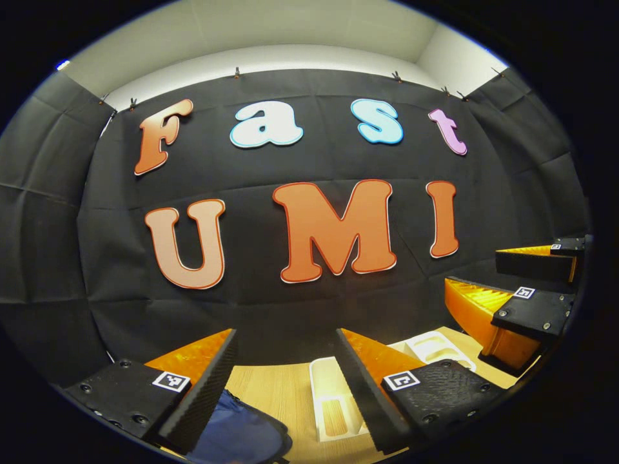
* **depth of pixel x=154, y=122:** 54.3 cm
* **pixel x=449, y=167 depth (from camera):** 71.2 cm
* **camera-to-pixel x=365, y=241 distance:** 63.6 cm
* **distance to pixel x=425, y=326 minus distance to pixel x=216, y=227:** 15.4 cm
* **lens-to-pixel x=187, y=326 distance:** 59.0 cm
* **distance from pixel x=187, y=326 to pixel x=370, y=143:** 100.2 cm
* **point-to-point distance pixel x=154, y=122–pixel x=216, y=227:** 59.7 cm
* **pixel x=370, y=143 depth value:** 64.5 cm
